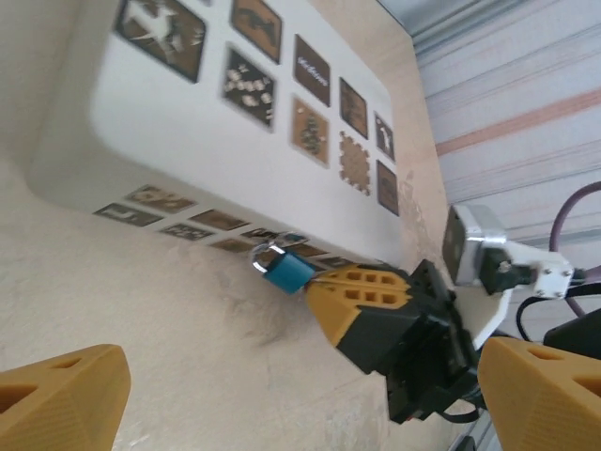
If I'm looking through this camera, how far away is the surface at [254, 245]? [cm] 24.4
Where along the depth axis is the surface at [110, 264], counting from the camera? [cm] 20.4
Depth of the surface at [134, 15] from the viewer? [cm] 14.9
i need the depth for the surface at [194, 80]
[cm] 16.6
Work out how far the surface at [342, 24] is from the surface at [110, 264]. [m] 0.453
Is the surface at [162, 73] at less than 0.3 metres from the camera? Yes
